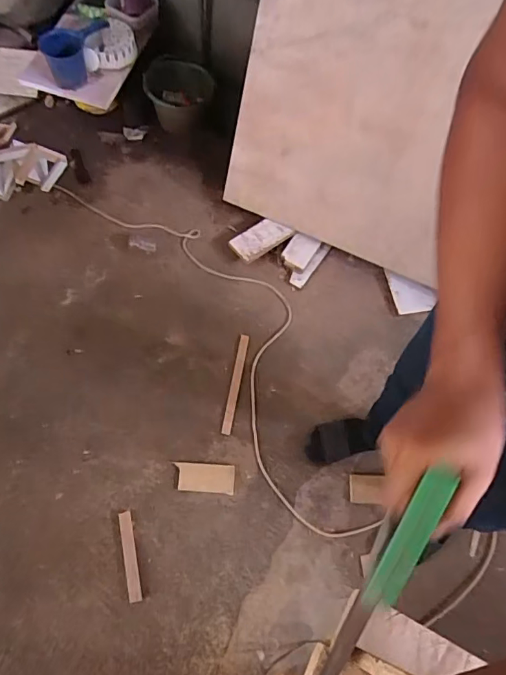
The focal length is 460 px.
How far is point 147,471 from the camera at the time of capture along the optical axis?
1.290 metres

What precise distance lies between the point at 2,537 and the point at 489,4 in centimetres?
173.5

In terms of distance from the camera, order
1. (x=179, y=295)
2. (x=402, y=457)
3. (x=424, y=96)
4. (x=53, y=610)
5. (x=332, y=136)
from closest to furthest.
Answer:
(x=402, y=457), (x=53, y=610), (x=424, y=96), (x=332, y=136), (x=179, y=295)

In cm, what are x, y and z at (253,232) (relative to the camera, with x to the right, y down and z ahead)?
(0.0, -35.1, 164.7)

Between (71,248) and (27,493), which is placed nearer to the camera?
(27,493)

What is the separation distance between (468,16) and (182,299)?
1003 mm

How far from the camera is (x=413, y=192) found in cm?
148.0

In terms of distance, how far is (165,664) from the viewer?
109.2 cm

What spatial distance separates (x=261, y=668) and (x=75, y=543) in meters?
0.588

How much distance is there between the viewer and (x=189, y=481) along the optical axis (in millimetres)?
1286

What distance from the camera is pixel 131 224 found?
5.544ft

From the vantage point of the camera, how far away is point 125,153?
5.785 feet

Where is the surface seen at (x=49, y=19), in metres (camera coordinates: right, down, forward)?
(-0.756, -1.155, 1.810)

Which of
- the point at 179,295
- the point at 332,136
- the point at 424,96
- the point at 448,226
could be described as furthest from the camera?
the point at 179,295

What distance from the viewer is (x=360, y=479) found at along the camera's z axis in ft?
4.382

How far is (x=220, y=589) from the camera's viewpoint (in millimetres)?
1179

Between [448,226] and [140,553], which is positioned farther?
[140,553]

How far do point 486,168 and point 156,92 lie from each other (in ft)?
5.087

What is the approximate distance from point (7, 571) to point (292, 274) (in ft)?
4.108

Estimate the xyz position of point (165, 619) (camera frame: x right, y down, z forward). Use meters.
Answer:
(-0.231, 0.750, 1.138)

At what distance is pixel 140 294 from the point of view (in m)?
1.538

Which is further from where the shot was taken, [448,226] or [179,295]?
[179,295]

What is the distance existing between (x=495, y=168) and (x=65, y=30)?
1658 millimetres
